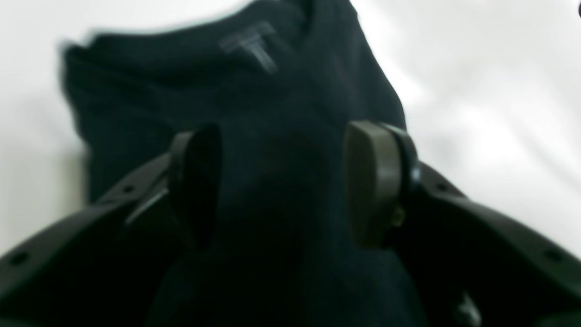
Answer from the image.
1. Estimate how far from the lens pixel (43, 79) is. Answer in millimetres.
198 mm
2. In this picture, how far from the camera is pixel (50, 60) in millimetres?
201 mm
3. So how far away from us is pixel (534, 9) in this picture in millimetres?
235 mm
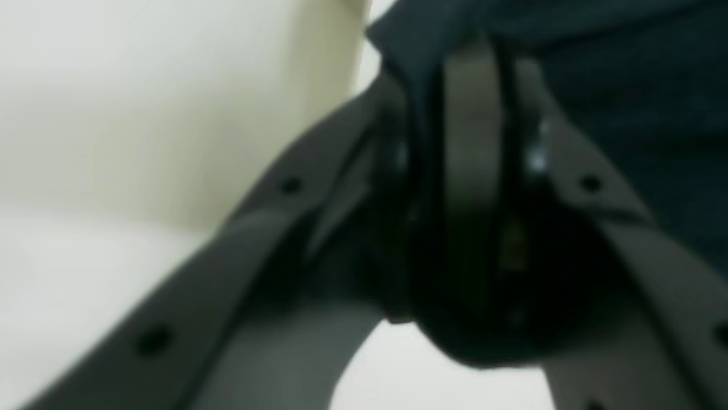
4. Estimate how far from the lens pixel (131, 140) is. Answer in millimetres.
545 mm
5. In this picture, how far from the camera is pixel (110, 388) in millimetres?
64 mm
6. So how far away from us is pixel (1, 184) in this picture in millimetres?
475 mm
